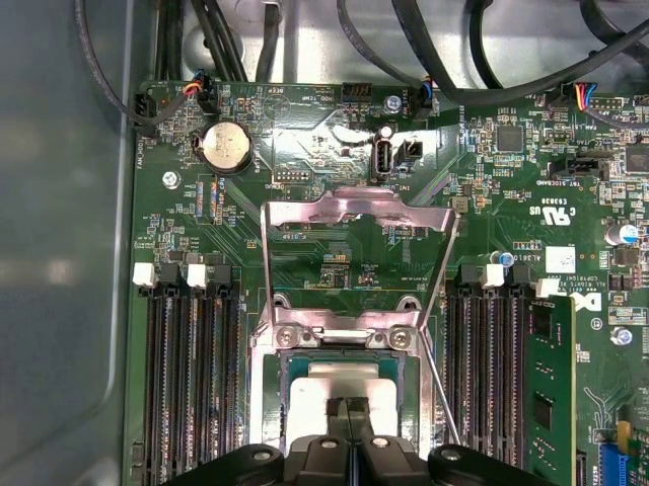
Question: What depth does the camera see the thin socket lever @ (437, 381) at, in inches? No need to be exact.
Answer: 7 in

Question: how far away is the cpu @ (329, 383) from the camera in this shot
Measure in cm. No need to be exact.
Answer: 16 cm

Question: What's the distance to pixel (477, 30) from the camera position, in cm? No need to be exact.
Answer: 18 cm

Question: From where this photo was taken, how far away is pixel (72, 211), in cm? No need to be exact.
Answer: 13 cm

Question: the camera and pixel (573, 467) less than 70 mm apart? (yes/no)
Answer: No

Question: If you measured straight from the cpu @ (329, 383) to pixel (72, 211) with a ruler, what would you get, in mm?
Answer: 113 mm

